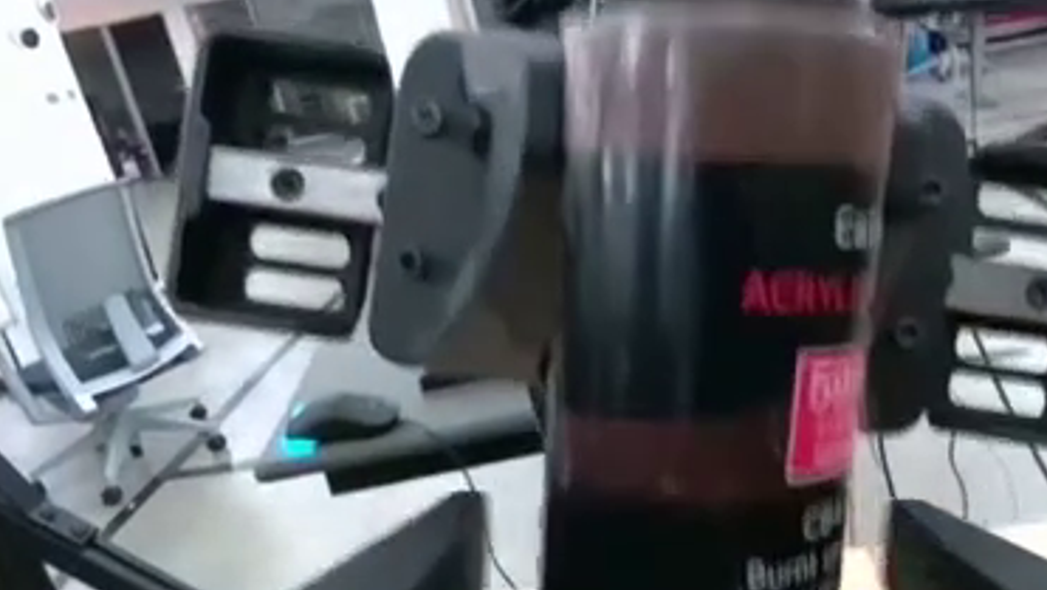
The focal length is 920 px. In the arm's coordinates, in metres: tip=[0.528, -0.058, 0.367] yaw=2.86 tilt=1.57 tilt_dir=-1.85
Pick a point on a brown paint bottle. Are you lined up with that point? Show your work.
Brown paint bottle: pixel (732, 57)
Going straight down, the gripper lands at: (694, 532)
Gap right in the picture ≈ 0.011 m
Gap up in the picture ≈ -0.004 m
Picture right, in the arm's axes = (cos(yaw), sin(yaw)) = (cos(2.86), sin(2.86)) = (-0.961, 0.278)
Picture up, in the arm's axes = (-sin(yaw), cos(yaw)) = (-0.278, -0.961)
Move = gap right · picture right + gap up · picture up = 0.011 · (-0.961, 0.278) + (-0.004) · (-0.278, -0.961) = (-0.009, 0.007) m
Target = tip + move = (0.528, -0.058) + (-0.009, 0.007) = (0.519, -0.051) m
Length of the move = √((-0.009)² + 0.007²) = 0.011 m
Lined up (within 0.02 m)? 0.011 < 0.02, so yes
